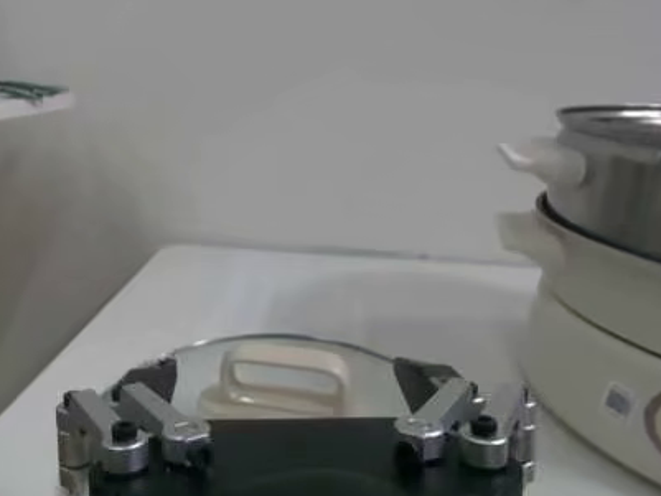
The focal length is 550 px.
(1) Find the distance between the cover at <370, 366> and the camera. (in inches)
Solution: 19.0in.
(2) From the camera's point of view, is the spot at pixel <444, 55> more than 15in away? True or false?
Solution: True.
(3) What's farther from the viewpoint: the spot at pixel <584, 238> or the spot at pixel <462, 228>?
Solution: The spot at pixel <462, 228>.
